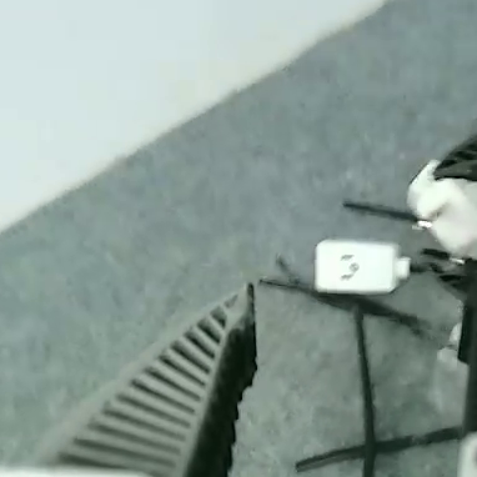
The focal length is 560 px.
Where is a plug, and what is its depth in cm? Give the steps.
Position in the image: (349, 265)
Opposite edges: (315, 267), (410, 267)
Size in pixels = 410 − 315 = 95 px
Physical size ≈ 5.8 cm
Distance = focal length × physical size / size in pixels = 560 × 5.8 / 95 = 34.2 cm
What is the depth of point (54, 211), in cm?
47.2
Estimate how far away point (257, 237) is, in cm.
40.4
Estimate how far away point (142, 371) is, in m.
0.093
